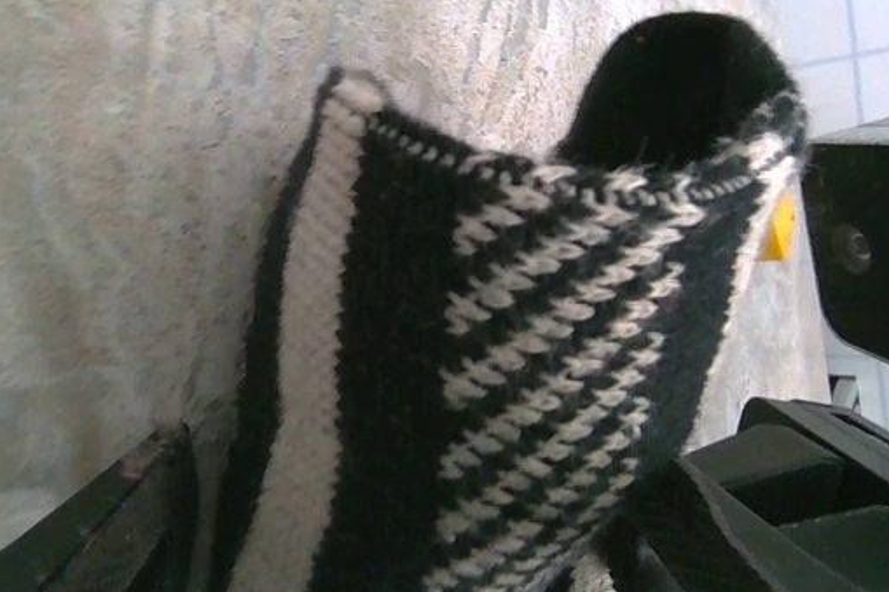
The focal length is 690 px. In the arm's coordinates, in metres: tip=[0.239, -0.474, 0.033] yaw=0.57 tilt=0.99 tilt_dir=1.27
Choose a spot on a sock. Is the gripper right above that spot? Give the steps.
Sock: pixel (486, 334)
Going straight down, the gripper lands at: (278, 434)
Gap right in the image: about -0.021 m, after correcting for the viewing angle (in raw pixels, the point is right of the landing spot)
Gap up in the image: about 0.018 m
Image right, in the arm's axes = (cos(yaw), sin(yaw)) = (cos(0.57), sin(0.57)) = (0.842, 0.540)
Image up, in the arm's axes = (-sin(yaw), cos(yaw)) = (-0.540, 0.842)
Move = gap right * image right + gap up * image up = -0.021 * (0.842, 0.540) + 0.018 * (-0.540, 0.842) = (-0.027, 0.004) m
Target = tip + move = (0.239, -0.474) + (-0.027, 0.004) = (0.212, -0.470) m
Distance to move = sqrt((-0.027)^2 + 0.004^2) = 0.027 m
Lined up (within 0.02 m)? 0.027 >= 0.02, so no
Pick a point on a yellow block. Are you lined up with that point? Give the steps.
Yellow block: pixel (778, 247)
Going straight down, the gripper lands at: (278, 434)
Gap right in the image: about 0.263 m
Gap up in the image: about 0.038 m
Image right, in the arm's axes = (cos(yaw), sin(yaw)) = (cos(0.57), sin(0.57)) = (0.842, 0.540)
Image up, in the arm's axes = (-sin(yaw), cos(yaw)) = (-0.540, 0.842)
Move = gap right * image right + gap up * image up = 0.263 * (0.842, 0.540) + 0.038 * (-0.540, 0.842) = (0.201, 0.174) m
Target = tip + move = (0.239, -0.474) + (0.201, 0.174) = (0.440, -0.300) m
Distance to move = sqrt(0.201^2 + 0.174^2) = 0.266 m
Lined up (within 0.02 m)? 0.266 >= 0.02, so no
